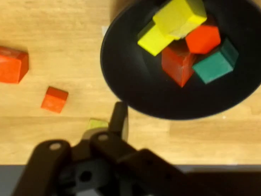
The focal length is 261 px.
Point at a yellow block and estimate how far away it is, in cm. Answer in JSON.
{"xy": [174, 19], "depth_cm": 25.4}
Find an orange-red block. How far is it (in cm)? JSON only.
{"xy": [204, 39], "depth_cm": 27.7}
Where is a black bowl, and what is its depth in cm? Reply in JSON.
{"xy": [138, 80], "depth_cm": 32.0}
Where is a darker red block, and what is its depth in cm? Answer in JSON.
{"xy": [177, 63], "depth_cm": 29.7}
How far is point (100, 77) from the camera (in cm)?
35.7
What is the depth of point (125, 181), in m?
0.093
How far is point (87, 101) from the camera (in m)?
0.389
